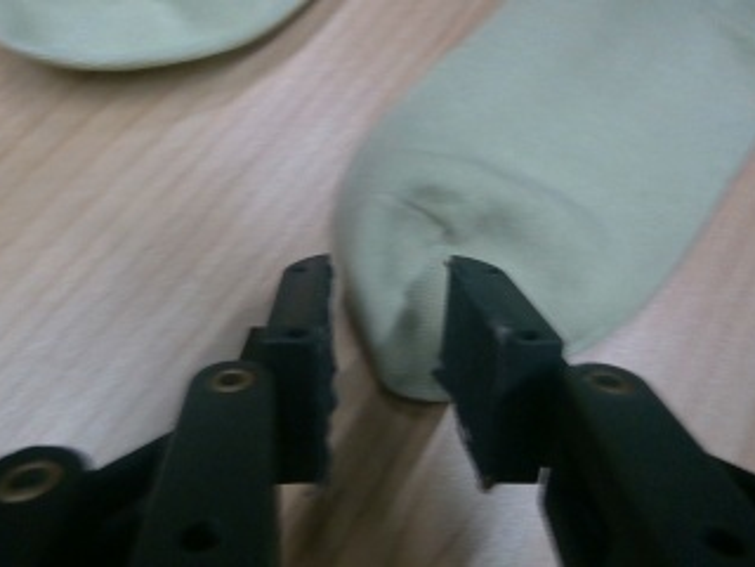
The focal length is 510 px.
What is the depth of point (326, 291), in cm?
8.7
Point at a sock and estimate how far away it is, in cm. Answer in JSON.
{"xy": [548, 164], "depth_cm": 12.5}
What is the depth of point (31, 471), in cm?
5.9
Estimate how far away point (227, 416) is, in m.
0.063
